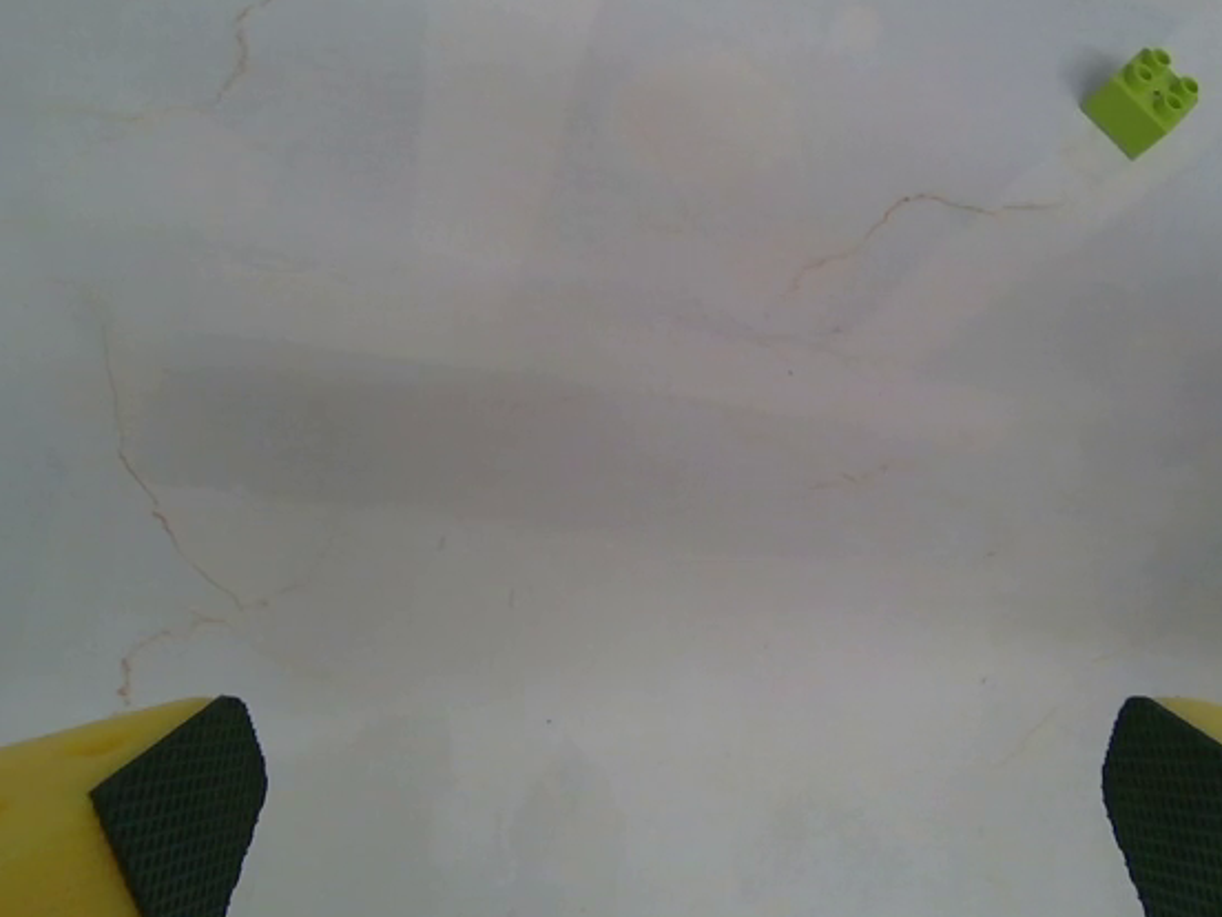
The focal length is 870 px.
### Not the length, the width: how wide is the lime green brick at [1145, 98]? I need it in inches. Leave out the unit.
1.4

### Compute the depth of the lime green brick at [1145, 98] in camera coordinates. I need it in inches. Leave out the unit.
13.5

